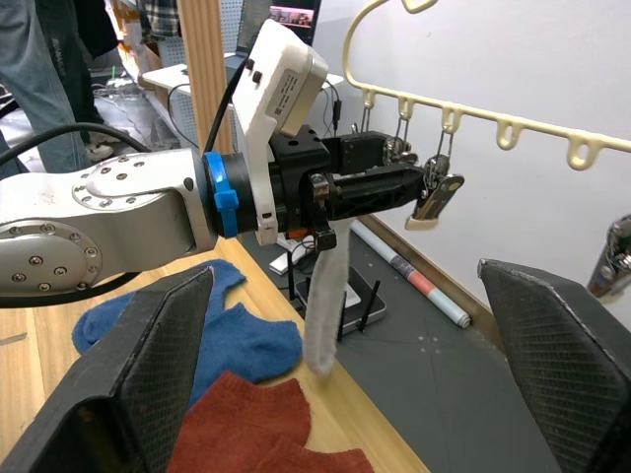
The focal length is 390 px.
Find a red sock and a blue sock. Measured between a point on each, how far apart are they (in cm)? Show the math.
Red sock: pixel (288, 457), depth ≈ 28.7 cm
Blue sock: pixel (246, 345), depth ≈ 37.0 cm
Difference in the image plane ≈ 7.6 cm
Depth difference = 37.0 - 28.7 = 8.3 cm
Distance = sqrt(difference in the image plane^2 + depth difference^2) = sqrt(7.6^2 + 8.3^2) = 11.3 cm
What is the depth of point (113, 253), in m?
0.191
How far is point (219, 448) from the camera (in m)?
0.296
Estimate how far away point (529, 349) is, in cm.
8.1
